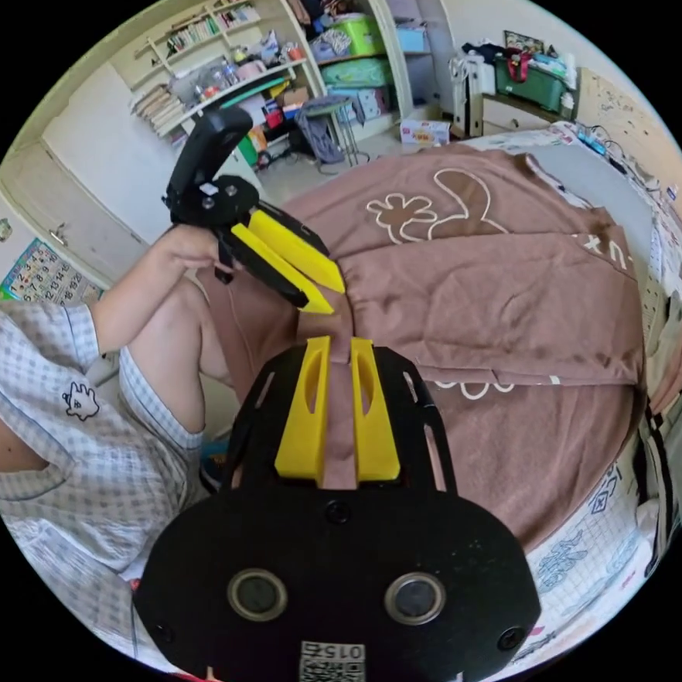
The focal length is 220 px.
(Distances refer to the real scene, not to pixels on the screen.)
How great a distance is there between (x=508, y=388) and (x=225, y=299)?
1.225 feet

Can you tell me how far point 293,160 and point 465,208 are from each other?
2182mm

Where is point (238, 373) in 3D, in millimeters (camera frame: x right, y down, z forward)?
(-130, 41, 254)

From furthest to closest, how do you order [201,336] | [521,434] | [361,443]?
1. [201,336]
2. [521,434]
3. [361,443]

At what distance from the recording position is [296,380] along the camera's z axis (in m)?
0.09

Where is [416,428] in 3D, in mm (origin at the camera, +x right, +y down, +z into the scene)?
(26, 31, 70)

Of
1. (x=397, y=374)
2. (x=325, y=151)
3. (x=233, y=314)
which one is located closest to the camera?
(x=397, y=374)

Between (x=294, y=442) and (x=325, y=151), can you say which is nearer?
(x=294, y=442)

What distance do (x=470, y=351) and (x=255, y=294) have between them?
0.887ft

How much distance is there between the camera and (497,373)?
0.546 ft

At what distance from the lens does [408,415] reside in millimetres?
74

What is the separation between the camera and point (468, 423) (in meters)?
0.16

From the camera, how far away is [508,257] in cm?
20.5

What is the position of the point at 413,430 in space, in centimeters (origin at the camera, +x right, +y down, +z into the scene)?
(2.5, 3.1, 6.9)

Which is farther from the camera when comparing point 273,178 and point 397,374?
point 273,178

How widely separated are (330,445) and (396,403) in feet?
0.43

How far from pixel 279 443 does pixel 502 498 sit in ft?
0.68

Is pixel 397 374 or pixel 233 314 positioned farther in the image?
pixel 233 314

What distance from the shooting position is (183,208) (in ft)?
0.44

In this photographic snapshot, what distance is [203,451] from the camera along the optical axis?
20.42 inches

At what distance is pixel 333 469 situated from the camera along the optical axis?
17.5 centimetres

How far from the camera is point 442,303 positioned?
8.15 inches

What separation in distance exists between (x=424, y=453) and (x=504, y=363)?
16.2cm
